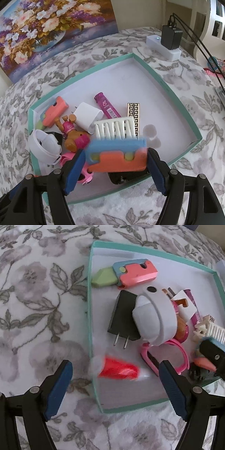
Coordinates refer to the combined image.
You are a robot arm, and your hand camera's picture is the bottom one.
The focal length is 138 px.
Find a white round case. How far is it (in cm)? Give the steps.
Pixel: (151, 317)
Edge pixels: (144, 290), (165, 341)
Size in the image = √((165 - 144)² + (341 - 290)²) = 55 px
True size ≈ 5.3 cm
Distance = focal length × true size / size in the image = 138 × 5.3 / 55 = 13.3 cm
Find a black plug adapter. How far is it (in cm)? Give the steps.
Pixel: (122, 315)
Edge pixels: (120, 291), (125, 348)
Size in the image = √((125 - 120)² + (348 - 291)²) = 57 px
True size ≈ 7.1 cm
Distance = focal length × true size / size in the image = 138 × 7.1 / 57 = 17.2 cm
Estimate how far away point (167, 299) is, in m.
0.123
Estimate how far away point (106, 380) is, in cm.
16.0
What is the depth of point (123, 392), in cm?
16.1
